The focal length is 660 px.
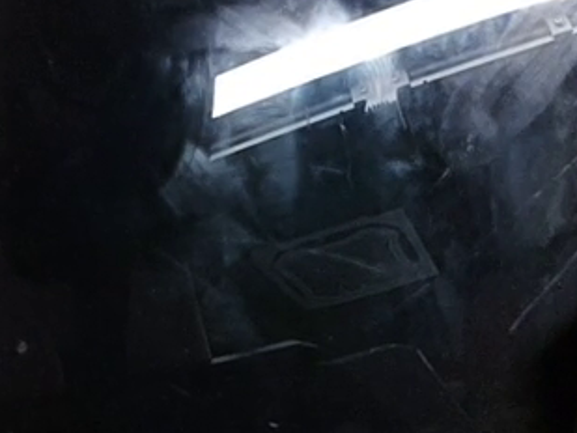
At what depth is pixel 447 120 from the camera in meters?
0.056

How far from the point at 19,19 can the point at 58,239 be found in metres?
0.018

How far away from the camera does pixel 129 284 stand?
5.4cm

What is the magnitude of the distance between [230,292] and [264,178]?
1.0 centimetres

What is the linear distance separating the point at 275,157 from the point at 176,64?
1.1 centimetres

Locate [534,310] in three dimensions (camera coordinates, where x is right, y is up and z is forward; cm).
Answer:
(2.4, -0.9, 6.2)

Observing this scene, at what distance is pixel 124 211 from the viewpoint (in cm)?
5.3

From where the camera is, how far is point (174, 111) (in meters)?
0.052

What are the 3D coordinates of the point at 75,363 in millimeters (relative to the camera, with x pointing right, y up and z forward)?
(-18, -13, 54)

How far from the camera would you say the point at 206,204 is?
0.054 meters

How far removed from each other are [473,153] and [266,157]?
1.9 centimetres

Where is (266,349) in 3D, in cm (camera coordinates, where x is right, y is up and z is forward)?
(-0.2, -1.2, 5.7)

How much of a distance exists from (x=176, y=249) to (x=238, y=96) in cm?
1.4

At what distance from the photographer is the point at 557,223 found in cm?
6.0

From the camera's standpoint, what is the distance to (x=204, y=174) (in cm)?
5.4

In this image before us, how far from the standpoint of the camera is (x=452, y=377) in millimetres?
61

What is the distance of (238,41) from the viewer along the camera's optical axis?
0.052 metres

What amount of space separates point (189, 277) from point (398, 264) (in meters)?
0.018
